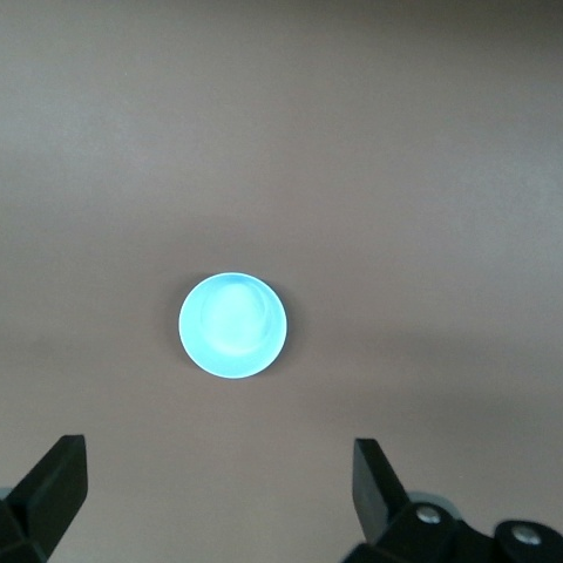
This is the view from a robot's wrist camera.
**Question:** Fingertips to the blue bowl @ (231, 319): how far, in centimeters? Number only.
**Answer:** 38.0

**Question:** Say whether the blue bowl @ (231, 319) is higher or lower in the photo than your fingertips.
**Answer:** higher

